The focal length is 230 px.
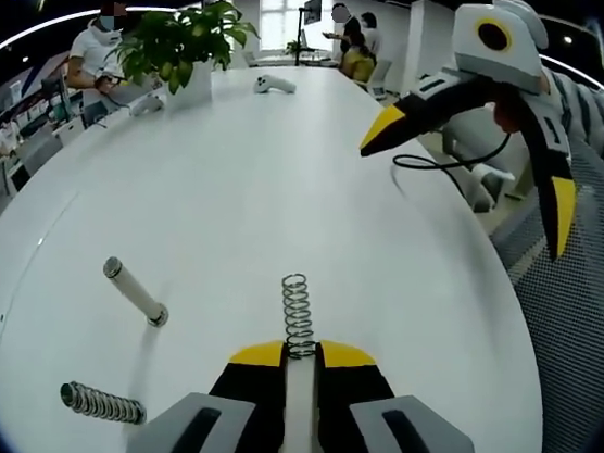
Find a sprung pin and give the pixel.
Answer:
(102, 403)

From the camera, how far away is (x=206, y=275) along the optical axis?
0.497ft

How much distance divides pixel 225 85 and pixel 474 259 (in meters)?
0.985

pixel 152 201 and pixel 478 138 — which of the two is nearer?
pixel 152 201

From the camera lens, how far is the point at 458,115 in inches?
33.67

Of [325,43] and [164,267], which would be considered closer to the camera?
[164,267]

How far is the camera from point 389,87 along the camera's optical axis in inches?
153.66

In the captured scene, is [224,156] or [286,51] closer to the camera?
[224,156]

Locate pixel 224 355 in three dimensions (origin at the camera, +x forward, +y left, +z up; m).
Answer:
(0.112, 0.045, -0.074)

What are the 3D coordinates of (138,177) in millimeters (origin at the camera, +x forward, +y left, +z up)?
(253, 224, 70)

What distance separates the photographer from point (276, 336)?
12.3cm

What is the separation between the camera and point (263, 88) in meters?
0.584

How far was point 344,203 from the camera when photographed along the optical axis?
213 mm

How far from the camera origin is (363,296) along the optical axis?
14.4 cm

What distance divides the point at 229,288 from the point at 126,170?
291 millimetres

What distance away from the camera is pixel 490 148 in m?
0.710

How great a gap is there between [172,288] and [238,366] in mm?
96

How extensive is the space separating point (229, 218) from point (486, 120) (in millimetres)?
1182
